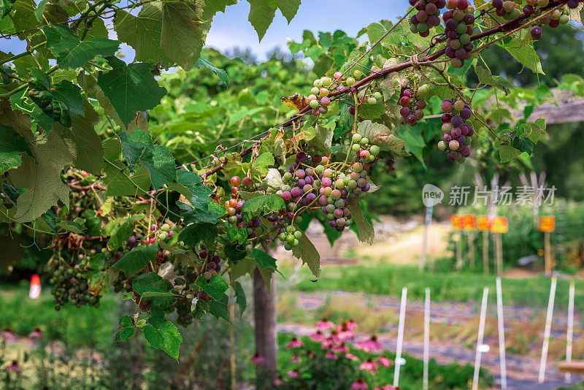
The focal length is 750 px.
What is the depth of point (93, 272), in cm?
171.8
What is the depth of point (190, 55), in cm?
140.9
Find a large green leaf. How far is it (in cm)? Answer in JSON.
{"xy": [41, 177], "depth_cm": 143.7}
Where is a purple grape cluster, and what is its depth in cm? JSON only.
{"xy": [456, 130], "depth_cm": 140.5}
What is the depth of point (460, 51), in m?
1.361
